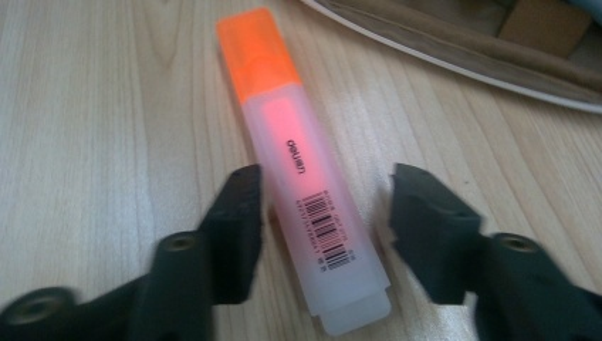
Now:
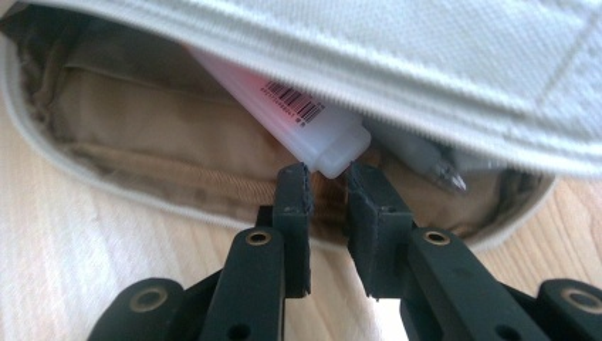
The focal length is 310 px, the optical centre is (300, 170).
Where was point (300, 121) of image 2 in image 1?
moved
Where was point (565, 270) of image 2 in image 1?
out of view
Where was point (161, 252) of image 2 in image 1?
[350, 104]
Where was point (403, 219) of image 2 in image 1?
on the gripper
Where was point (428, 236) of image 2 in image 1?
on the gripper
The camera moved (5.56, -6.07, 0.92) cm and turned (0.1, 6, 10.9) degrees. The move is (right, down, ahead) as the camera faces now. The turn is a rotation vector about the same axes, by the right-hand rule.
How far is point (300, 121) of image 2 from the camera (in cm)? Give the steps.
Match in image 1: it moved, so can't triangulate
Depth ≈ 9.6 cm
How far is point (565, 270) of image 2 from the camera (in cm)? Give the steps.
Match in image 1: out of view, so can't triangulate
Depth ≈ 11.6 cm
